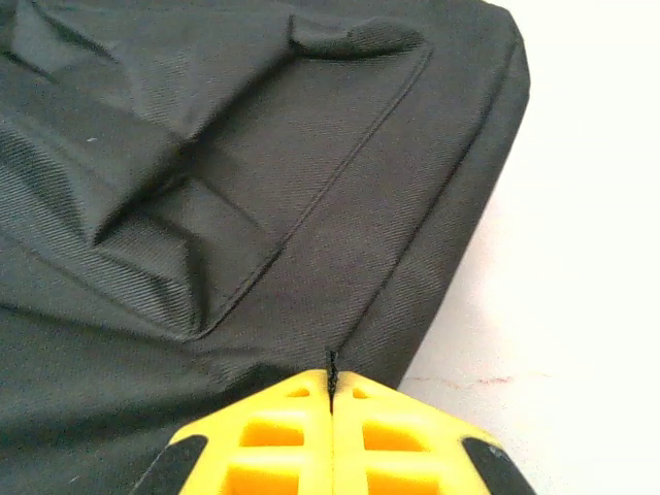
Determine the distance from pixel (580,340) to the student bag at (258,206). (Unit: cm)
19.0cm.
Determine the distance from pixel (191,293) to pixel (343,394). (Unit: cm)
7.8cm.
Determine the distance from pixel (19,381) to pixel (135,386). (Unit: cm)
3.6cm.
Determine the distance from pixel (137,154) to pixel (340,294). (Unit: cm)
8.5cm.
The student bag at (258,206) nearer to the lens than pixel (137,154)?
Nope.
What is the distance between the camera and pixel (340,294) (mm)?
148mm.
